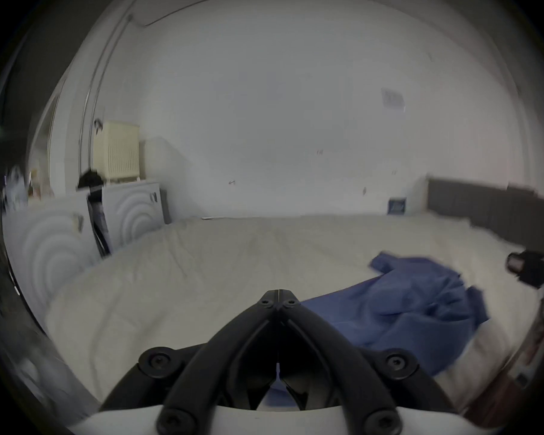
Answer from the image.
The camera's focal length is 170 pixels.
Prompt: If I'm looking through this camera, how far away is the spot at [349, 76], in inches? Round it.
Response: 37 in

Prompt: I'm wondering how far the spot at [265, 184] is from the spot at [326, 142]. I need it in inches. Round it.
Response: 21 in

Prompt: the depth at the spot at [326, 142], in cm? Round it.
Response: 110 cm

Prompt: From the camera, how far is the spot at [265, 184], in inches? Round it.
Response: 48 in

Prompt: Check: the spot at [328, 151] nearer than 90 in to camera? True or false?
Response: true

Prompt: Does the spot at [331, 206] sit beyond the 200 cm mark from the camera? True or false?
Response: false

